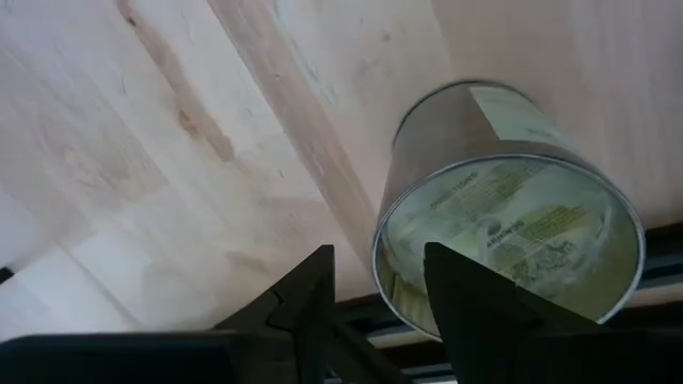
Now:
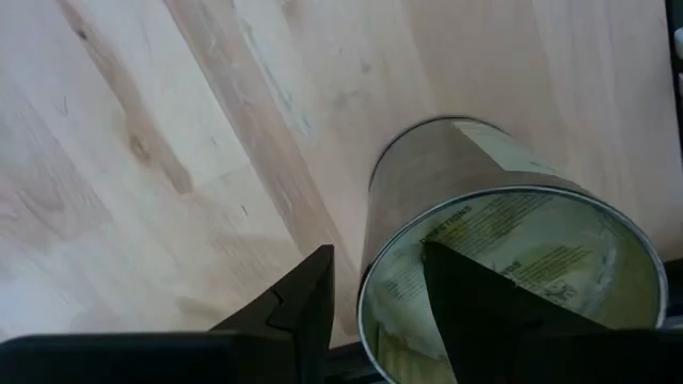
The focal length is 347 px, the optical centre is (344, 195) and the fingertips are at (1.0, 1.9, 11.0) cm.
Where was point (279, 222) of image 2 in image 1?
[311, 183]
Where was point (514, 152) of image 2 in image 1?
[519, 119]
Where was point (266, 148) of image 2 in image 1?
[296, 117]
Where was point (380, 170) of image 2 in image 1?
[402, 132]
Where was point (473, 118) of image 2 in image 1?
[493, 82]
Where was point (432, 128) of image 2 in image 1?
[450, 94]
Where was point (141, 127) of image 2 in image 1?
[188, 104]
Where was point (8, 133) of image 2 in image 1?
[80, 112]
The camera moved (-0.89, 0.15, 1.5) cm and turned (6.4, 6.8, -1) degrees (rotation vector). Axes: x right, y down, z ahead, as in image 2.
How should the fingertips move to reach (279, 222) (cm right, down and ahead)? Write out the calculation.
In image 1: (311, 183)
Lens distortion: small, but the parallax is too slight for a reliable depth
Estimated depth ≈ 19.5 cm
Right of the camera = (x - centre x) * depth / focal length = (279 - 344) * 19.5 / 347 = -3.7 cm
Down from the camera = (y - centre y) * depth / focal length = (222 - 195) * 19.5 / 347 = 1.5 cm
From the fingertips = (right, down, depth) - fingertips = (-3.7, 1.5, 19.5) - (1.0, 1.9, 11.0) = (-4.7, -0.4, 8.5) cm
Between the fingers? no
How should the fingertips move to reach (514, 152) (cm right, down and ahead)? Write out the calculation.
In image 1: (519, 119)
Lens distortion: small
Corrected for the turn = (519, 119) rotated by (-6.4, -6.8, 1) degrees = (468, 164)
Disparity in x = 468 - 514 = -46 px
Pixels from centre = 468 - 344 = 124 px
Depth = (focal length * move right - pixels from centre * move ahead) / disparity = (347 * (-0.89) - 124 * 1.5) / (-46) = (-308.83 - 186) / (-46) = -494.83 / (-46) = 10.8 cm
Right of the camera = (x - centre x) * depth / focal length = (514 - 344) * 10.8 / 347 = 5.3 cm
Down from the camera = (y - centre y) * depth / focal length = (152 - 195) * 10.8 / 347 = -1.3 cm
From the fingertips = (right, down, depth) - fingertips = (5.3, -1.3, 10.8) - (1.0, 1.9, 11.0) = (4.3, -3.2, -0.2) cm
Between the fingers? no
